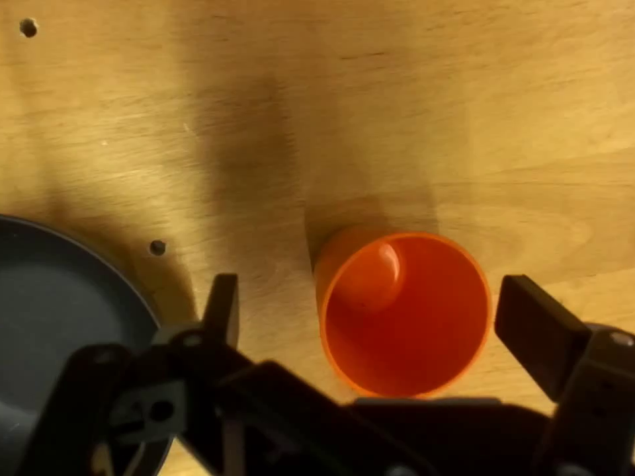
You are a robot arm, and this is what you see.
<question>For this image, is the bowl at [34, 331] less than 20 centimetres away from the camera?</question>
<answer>No</answer>
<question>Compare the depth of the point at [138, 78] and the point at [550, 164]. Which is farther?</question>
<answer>point at [550, 164]</answer>
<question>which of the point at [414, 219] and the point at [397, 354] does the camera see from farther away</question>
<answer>point at [414, 219]</answer>
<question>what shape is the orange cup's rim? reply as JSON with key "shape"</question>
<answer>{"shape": "round"}</answer>
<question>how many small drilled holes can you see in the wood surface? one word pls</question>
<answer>Two</answer>
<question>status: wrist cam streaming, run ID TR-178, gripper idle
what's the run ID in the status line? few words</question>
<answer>Run ID TR-178</answer>
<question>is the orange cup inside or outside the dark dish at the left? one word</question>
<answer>Outside</answer>
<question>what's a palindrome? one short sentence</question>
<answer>A palindrome is a word or phrase that reads the same forwards and backwards.</answer>
